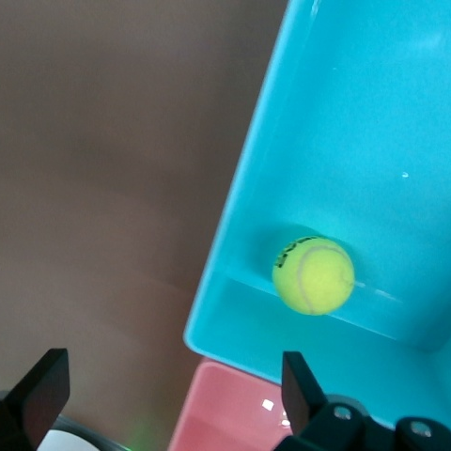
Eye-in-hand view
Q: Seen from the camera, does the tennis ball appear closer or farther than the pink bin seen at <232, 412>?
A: Closer.
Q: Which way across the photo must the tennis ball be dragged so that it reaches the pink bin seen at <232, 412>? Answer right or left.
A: Left.
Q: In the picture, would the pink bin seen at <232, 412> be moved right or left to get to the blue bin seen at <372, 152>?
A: Right.
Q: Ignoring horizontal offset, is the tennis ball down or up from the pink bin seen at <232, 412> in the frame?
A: Up.
